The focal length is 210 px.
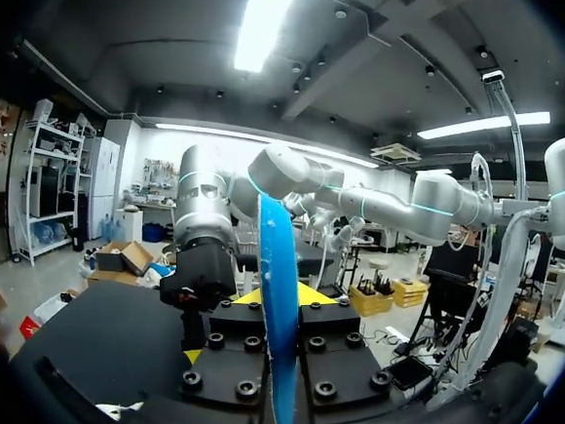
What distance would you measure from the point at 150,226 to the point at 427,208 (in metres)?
4.483

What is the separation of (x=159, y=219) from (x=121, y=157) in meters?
1.676

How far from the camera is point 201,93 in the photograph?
149.79 inches

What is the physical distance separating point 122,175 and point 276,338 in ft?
15.983

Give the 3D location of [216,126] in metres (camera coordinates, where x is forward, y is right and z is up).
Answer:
(4.069, -1.442, 1.866)

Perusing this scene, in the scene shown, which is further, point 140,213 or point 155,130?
point 155,130

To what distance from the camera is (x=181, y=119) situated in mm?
3755

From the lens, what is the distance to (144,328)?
385mm

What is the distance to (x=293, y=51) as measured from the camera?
239.3 cm

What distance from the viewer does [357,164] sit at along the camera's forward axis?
573.7 centimetres

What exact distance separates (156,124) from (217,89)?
1.696 meters

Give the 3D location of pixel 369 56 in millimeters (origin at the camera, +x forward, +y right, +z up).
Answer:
(1766, 1027, 1855)

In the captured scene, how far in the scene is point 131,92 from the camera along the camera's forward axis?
128.17 inches

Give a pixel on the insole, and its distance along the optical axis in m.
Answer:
[277, 303], 0.074 m

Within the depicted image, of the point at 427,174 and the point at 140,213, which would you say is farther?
the point at 140,213

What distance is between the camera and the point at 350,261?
237.2 centimetres

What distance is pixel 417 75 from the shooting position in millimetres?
2213

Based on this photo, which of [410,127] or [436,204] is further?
[410,127]
